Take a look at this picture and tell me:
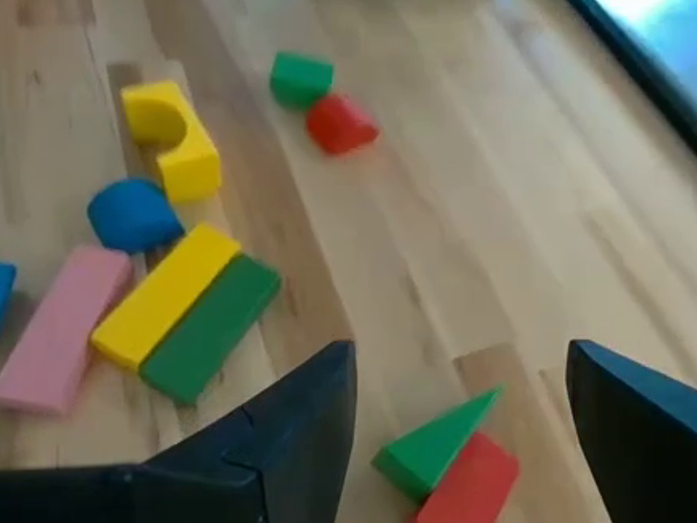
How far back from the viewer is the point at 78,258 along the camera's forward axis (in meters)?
0.257

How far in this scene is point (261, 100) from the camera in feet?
1.158

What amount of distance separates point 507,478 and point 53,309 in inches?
8.42

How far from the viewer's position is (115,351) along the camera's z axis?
0.774 feet

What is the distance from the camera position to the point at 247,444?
0.066 m

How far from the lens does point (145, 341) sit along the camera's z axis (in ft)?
0.786

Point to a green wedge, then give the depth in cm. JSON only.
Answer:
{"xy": [438, 440], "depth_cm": 21.6}

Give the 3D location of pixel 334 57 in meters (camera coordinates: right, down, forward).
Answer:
(-0.009, -0.150, 0.390)

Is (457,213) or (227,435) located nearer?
(227,435)

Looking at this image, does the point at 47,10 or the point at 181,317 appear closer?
the point at 181,317

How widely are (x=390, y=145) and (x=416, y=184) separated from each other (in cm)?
3.5

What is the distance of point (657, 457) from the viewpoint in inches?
2.65

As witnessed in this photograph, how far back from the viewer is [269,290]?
26.4 centimetres

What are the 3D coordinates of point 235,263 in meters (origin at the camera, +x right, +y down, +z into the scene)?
(-0.054, 0.001, 0.268)

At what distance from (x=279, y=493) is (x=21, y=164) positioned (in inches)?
11.63

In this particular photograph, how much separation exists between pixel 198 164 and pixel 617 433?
25.1 cm

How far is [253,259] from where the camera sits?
0.270 m

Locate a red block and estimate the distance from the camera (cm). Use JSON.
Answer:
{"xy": [467, 486], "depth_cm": 21.6}

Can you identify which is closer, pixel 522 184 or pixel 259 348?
pixel 259 348
